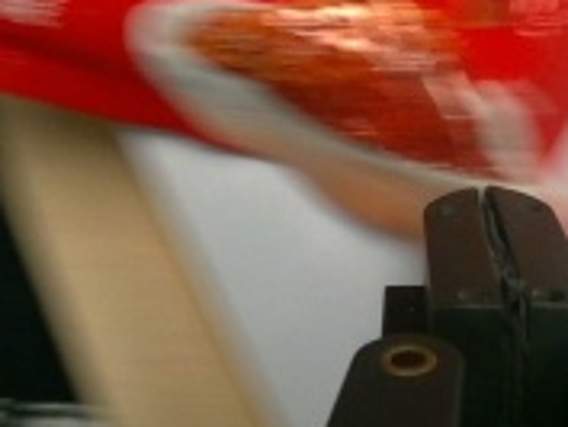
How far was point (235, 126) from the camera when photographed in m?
0.14

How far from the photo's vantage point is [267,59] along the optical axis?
12.7cm

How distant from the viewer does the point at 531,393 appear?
73mm

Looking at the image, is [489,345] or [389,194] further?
[389,194]

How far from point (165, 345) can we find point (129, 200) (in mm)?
32

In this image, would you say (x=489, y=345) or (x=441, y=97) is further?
(x=441, y=97)

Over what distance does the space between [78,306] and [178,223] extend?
1.00 inches

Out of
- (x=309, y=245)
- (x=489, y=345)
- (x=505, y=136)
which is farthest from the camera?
(x=309, y=245)

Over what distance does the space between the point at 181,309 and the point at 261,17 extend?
0.183ft

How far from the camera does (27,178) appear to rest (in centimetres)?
16.0

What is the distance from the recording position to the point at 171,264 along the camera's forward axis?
0.14 m

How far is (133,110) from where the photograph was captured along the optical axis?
0.14 metres

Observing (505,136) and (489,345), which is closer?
(489,345)

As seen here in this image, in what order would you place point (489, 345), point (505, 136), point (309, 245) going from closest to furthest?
point (489, 345) → point (505, 136) → point (309, 245)

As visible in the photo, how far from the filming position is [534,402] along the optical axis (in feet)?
0.24

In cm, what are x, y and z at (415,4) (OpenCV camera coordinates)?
(2.4, -3.8, 12.5)

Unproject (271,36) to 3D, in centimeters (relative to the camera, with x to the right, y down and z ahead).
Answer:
(-0.2, -3.2, 12.8)

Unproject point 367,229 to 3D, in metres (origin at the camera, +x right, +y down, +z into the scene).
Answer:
(0.015, 0.003, 0.119)

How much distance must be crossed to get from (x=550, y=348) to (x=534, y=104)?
0.06 metres

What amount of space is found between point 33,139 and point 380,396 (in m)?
0.12

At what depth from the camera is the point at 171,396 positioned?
13.0cm

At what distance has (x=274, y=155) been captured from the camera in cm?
13.5

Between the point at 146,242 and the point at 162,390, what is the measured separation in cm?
2.9
